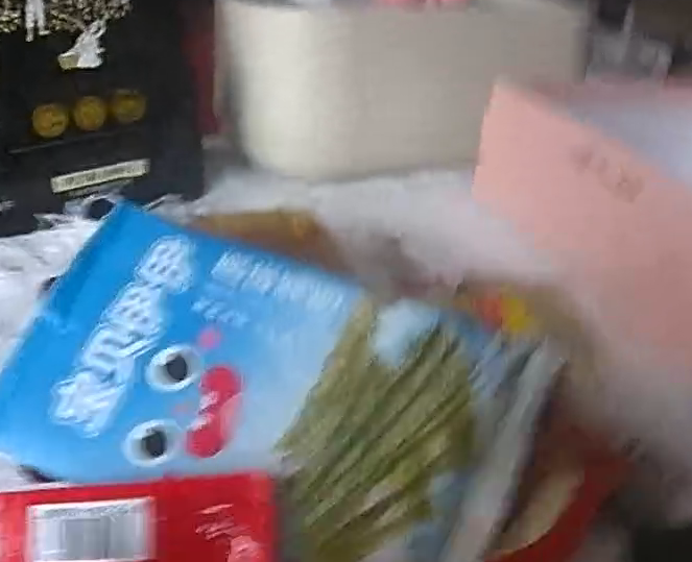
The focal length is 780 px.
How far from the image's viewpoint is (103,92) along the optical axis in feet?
1.193

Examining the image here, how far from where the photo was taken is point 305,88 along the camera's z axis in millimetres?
400

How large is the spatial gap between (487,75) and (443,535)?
1.032ft

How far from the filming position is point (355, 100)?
40.9 centimetres

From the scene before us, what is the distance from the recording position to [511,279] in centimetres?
34.8

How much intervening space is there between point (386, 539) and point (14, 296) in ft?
0.685

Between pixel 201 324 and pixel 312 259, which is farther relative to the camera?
pixel 312 259

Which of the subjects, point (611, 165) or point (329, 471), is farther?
point (611, 165)

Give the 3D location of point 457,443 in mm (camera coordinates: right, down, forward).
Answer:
(28, 39, 189)

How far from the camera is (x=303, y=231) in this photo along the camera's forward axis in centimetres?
30.0

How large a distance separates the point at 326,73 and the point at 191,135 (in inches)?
3.03

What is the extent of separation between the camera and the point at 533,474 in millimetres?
197

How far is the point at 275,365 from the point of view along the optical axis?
0.660ft

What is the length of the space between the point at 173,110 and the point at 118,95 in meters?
0.030

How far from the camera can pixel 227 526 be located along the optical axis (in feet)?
0.547

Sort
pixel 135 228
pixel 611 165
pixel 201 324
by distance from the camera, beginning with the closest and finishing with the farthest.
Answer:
pixel 201 324
pixel 135 228
pixel 611 165

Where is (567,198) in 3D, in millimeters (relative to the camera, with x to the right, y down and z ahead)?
(104, -40, 354)

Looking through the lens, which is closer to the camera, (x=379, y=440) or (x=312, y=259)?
(x=379, y=440)

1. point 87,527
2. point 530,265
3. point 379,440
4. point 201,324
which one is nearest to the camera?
point 87,527

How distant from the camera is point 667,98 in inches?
17.69

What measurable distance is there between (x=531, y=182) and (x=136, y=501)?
0.882 feet

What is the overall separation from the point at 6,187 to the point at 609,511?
0.297 meters

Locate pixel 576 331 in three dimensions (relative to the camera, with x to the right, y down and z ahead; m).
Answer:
(0.097, 0.018, 0.316)
